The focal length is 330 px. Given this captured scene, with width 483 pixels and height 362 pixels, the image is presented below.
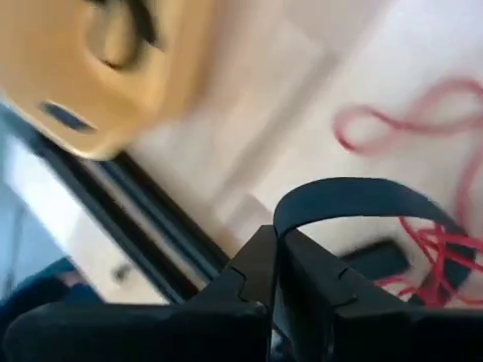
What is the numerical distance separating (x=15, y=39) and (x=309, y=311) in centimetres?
26.9

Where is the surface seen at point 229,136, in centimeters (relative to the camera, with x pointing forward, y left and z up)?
(22.2, 0.8, 3.0)

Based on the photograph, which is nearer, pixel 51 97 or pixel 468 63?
pixel 468 63

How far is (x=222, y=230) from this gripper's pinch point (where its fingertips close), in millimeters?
143

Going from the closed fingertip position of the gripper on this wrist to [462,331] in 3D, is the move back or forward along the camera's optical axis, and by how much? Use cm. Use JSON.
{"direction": "back", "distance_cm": 7.4}

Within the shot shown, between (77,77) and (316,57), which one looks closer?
(316,57)

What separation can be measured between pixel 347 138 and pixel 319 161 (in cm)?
2.2

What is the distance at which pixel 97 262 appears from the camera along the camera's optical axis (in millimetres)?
331

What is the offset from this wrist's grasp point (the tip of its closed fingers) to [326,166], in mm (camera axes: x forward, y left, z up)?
(85, -42, 29)

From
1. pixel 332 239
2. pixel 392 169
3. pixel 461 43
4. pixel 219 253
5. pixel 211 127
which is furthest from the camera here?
pixel 219 253

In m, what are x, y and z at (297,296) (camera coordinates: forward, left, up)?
(0.069, -0.012, -0.025)

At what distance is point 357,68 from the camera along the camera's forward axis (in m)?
0.171

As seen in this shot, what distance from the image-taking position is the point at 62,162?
0.292 metres

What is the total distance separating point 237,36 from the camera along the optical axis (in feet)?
0.655

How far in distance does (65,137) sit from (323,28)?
0.167 metres

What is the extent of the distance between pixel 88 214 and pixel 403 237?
27.1 cm

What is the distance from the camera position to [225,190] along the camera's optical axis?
236 mm

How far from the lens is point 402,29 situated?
0.157 metres

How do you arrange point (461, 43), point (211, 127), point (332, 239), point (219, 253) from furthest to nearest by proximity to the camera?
point (219, 253), point (211, 127), point (332, 239), point (461, 43)

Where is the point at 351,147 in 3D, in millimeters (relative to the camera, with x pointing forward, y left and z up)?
(184, -62, 19)

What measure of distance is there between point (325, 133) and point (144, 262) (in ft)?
0.604

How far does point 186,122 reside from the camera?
237mm

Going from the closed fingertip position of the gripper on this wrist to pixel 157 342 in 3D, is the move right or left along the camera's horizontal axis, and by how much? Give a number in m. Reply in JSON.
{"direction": "left", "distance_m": 0.018}

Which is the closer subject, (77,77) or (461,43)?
(461,43)

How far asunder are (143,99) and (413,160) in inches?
7.19

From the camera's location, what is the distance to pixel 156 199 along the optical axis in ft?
0.856

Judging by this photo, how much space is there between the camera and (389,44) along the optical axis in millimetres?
161
